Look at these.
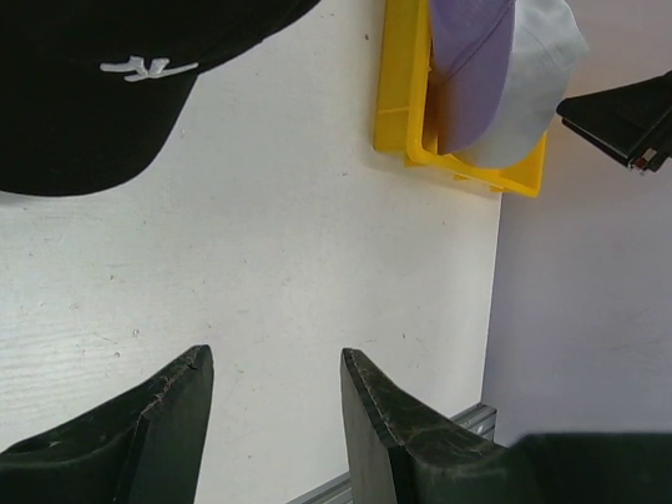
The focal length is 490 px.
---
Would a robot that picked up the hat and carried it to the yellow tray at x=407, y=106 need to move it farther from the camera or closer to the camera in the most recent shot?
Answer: Farther.
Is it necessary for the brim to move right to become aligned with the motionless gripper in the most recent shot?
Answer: No.
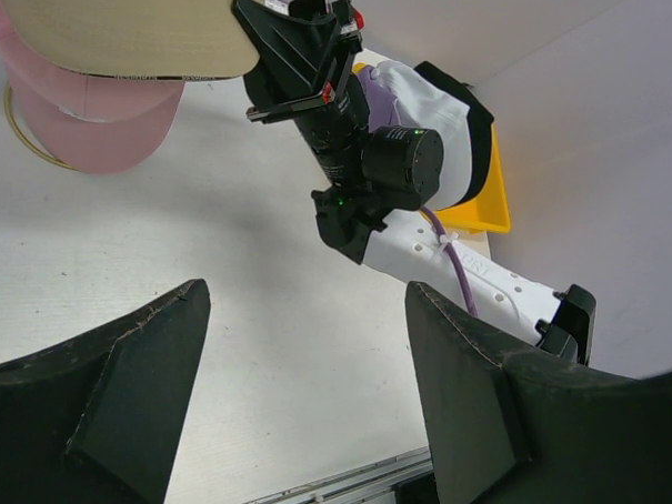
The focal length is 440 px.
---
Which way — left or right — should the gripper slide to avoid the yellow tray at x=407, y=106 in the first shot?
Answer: Left.
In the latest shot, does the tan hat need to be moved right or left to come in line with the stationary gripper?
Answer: Right.
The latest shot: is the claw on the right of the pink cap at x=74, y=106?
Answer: Yes.
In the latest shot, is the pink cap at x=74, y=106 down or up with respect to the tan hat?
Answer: Down.
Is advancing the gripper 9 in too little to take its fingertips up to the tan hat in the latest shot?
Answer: No.
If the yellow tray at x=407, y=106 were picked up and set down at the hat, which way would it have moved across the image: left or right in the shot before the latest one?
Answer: Left.
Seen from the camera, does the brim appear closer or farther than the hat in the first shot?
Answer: Farther.
